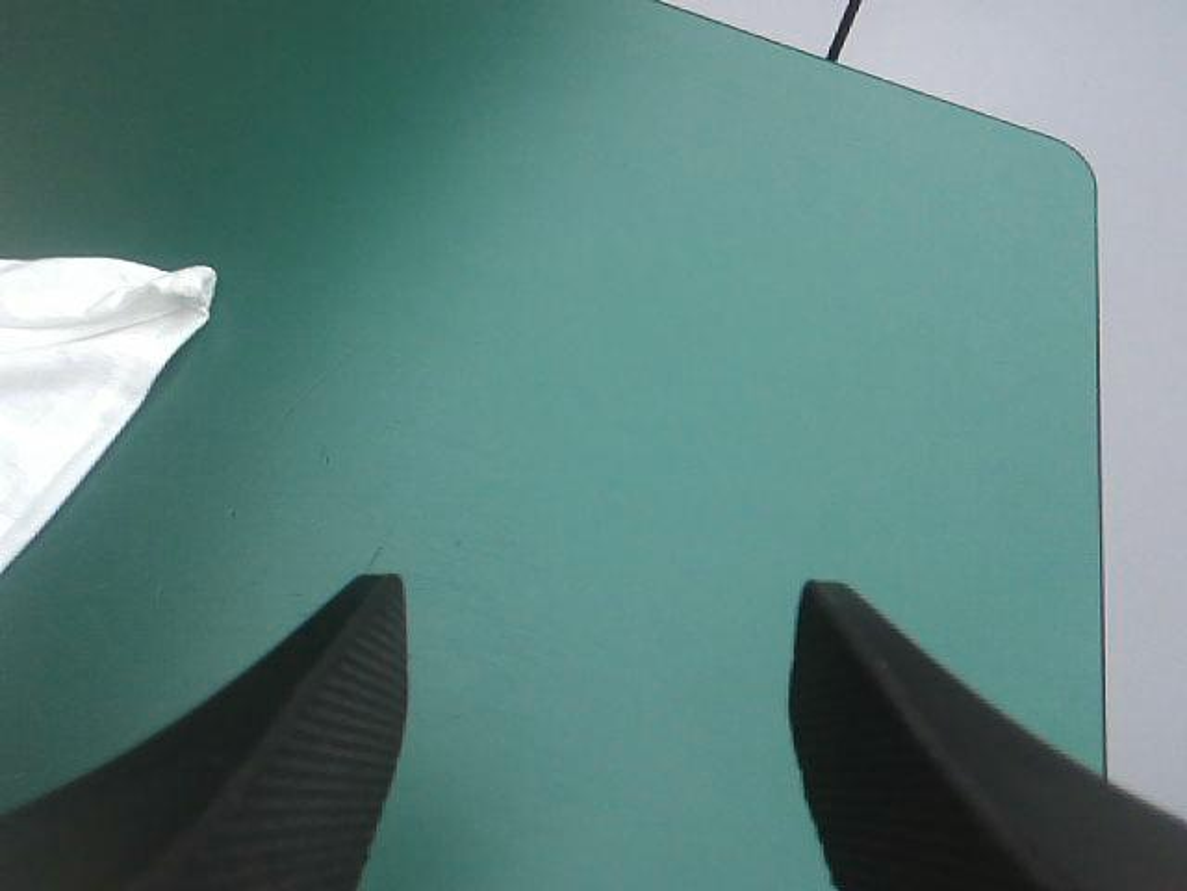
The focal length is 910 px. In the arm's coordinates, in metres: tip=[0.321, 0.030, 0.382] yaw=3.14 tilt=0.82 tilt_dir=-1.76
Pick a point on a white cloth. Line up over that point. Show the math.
White cloth: at (93, 325)
Where the gripper would land: (445, 775)
Offset right in the picture ≈ -0.180 m
Offset up in the picture ≈ 0.192 m
Picture right, in the arm's axes = (cos(yaw), sin(yaw)) = (cos(3.14), sin(3.14)) = (-1.000, 0.002)
Picture up, in the arm's axes = (-sin(yaw), cos(yaw)) = (-0.002, -1.000)
Move = offset right × picture right + offset up × picture up = -0.180 × (-1.000, 0.002) + 0.192 × (-0.002, -1.000) = (0.180, -0.192) m
Target = tip + move = (0.321, 0.030) + (0.180, -0.192) = (0.501, -0.162) m
Length of the move = √(0.180² + (-0.192)²) = 0.263 m
Lined up to begin with (within 0.02 m)? 0.263 ≥ 0.02, so no
